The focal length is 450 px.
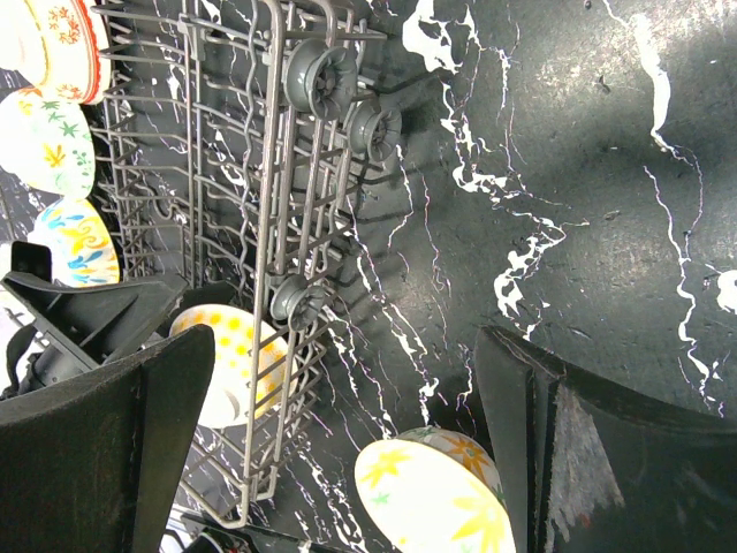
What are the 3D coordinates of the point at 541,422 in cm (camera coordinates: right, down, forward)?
(3.8, 3.1, 9.8)

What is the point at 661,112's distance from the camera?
195 millimetres

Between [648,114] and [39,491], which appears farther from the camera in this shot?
[648,114]

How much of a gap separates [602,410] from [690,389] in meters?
0.20

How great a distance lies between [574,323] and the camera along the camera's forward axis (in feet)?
0.83

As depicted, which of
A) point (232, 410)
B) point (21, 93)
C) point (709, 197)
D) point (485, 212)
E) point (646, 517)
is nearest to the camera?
point (646, 517)

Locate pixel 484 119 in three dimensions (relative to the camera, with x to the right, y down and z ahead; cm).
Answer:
(6.1, -8.5, 23.9)

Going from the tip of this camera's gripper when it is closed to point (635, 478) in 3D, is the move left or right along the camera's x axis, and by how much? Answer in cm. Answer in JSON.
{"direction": "right", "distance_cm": 4.7}

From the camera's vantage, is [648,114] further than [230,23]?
No

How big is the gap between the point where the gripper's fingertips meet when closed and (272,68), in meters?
0.11

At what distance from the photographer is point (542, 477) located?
9.8 centimetres

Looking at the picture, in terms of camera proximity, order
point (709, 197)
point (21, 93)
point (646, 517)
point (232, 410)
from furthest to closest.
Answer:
point (21, 93)
point (232, 410)
point (709, 197)
point (646, 517)

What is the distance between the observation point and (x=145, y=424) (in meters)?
0.10

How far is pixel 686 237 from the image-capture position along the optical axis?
0.21m

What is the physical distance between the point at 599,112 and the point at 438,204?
0.10 m

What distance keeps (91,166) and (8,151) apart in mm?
65

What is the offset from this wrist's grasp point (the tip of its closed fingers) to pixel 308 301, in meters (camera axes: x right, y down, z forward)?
(-0.027, -0.005, 0.107)

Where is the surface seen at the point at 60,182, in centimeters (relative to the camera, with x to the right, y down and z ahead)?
(-30.6, -9.7, 44.4)

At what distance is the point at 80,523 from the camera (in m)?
0.08

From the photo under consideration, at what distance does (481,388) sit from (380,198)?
0.579 ft

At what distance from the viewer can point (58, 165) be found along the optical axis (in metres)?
0.43

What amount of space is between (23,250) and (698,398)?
0.48m

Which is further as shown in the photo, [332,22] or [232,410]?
[232,410]

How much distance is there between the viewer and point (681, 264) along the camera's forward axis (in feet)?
0.70

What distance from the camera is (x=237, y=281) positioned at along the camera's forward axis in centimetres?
41.7

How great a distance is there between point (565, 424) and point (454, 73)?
204 mm

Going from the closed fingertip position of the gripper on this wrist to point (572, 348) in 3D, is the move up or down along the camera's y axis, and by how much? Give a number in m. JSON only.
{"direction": "down", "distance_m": 0.022}
